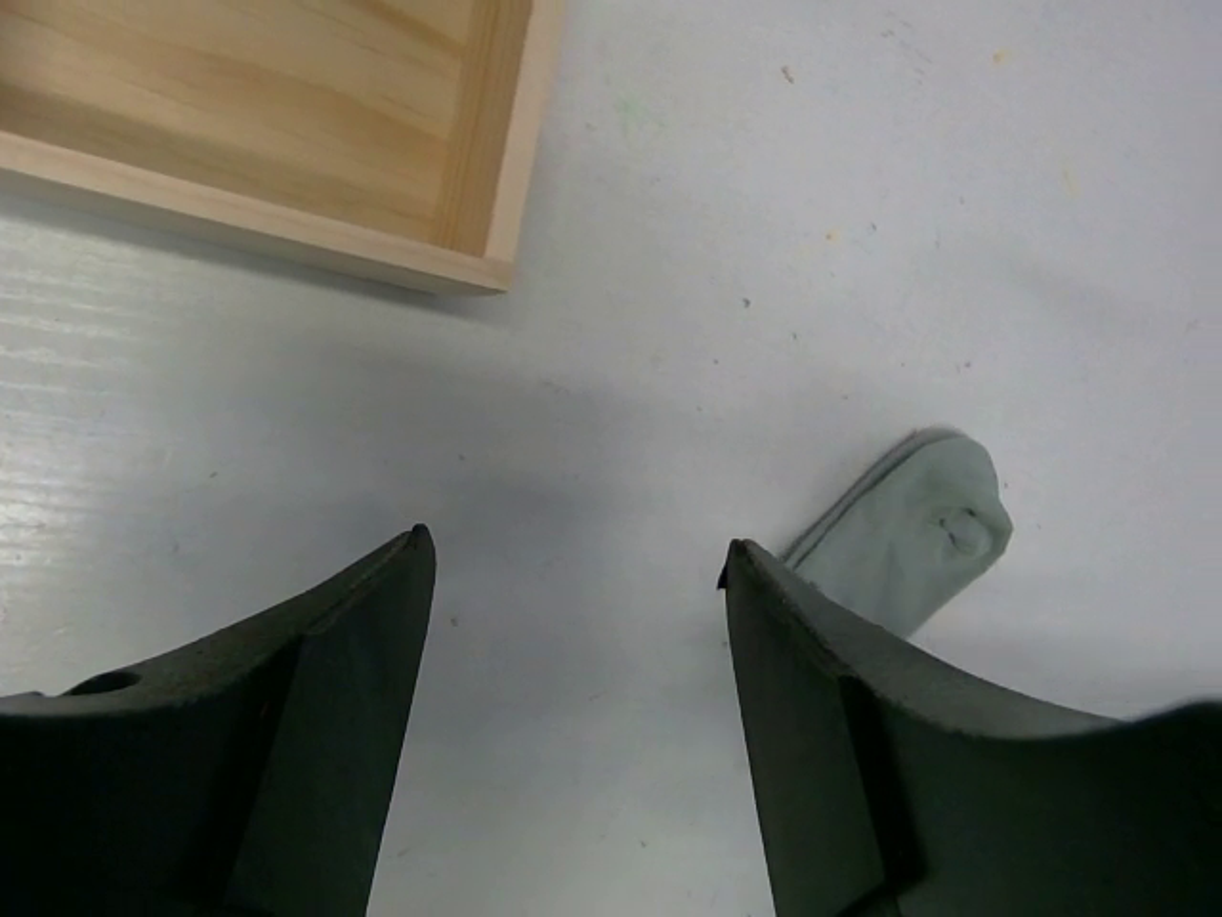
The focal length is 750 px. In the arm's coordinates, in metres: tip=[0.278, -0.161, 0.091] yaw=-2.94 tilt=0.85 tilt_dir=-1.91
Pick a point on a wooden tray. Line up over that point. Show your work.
Wooden tray: pixel (340, 134)
Spot straight below the gripper: (448, 479)
Offset right in the image ≈ -0.027 m
Offset up in the image ≈ 0.091 m
Image right, in the arm's axes = (cos(yaw), sin(yaw)) = (cos(-2.94), sin(-2.94)) = (-0.980, -0.200)
Image up, in the arm's axes = (-sin(yaw), cos(yaw)) = (0.200, -0.980)
Move = offset right · image right + offset up · image up = -0.027 · (-0.980, -0.200) + 0.091 · (0.200, -0.980) = (0.045, -0.084) m
Goal = tip + move = (0.278, -0.161) + (0.045, -0.084) = (0.323, -0.245) m
Length of the move = √(0.045² + (-0.084)²) = 0.095 m
Lined up before moving (within 0.02 m)? 0.095 ≥ 0.02, so no
